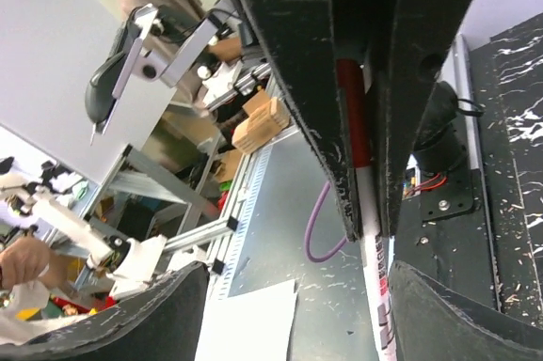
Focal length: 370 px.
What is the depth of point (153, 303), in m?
0.096
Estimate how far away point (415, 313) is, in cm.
11.1
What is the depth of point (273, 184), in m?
0.816
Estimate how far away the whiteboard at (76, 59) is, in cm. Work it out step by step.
Actual size ≈ 78.5 cm
Endpoints: (27, 141), (107, 11)
Size in pixels = √((107 - 27)² + (141 - 11)²) = 153 px
Distance = focal length × actual size / size in pixels = 370 × 78.5 / 153 = 189.8 cm
